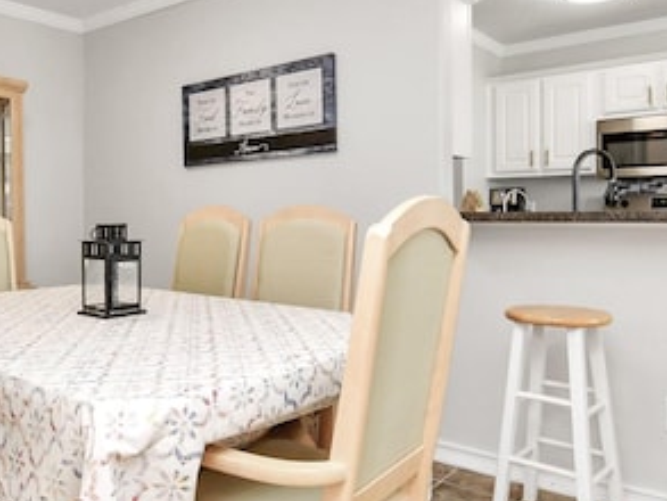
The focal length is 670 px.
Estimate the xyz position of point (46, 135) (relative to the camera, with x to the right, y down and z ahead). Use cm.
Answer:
(-183, -73, 403)

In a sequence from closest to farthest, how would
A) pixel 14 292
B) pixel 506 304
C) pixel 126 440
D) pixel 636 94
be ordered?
pixel 126 440 < pixel 14 292 < pixel 506 304 < pixel 636 94

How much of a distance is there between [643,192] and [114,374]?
429 centimetres

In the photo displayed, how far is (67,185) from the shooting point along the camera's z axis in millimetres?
4159

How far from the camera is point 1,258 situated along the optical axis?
8.62 ft

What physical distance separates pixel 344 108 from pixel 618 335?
1433mm

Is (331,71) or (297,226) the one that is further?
(331,71)

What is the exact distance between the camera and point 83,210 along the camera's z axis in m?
4.26

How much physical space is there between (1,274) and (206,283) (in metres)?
0.85

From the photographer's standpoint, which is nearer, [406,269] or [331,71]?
[406,269]

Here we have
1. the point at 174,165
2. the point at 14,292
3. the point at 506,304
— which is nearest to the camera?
the point at 14,292

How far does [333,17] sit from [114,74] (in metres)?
1.67

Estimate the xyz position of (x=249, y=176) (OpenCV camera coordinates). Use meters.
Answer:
(-0.45, -0.39, 3.44)

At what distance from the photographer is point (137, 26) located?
3897mm

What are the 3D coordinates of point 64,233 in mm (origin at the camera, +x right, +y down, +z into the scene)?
(-1748, -111, 4154)

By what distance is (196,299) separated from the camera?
7.70 ft

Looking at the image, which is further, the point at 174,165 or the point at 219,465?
the point at 174,165

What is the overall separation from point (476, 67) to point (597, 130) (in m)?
0.94

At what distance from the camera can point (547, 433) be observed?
2.86m

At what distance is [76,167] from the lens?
13.8 ft

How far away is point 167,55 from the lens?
375cm

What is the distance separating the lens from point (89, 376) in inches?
49.3

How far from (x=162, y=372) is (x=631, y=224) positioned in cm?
186
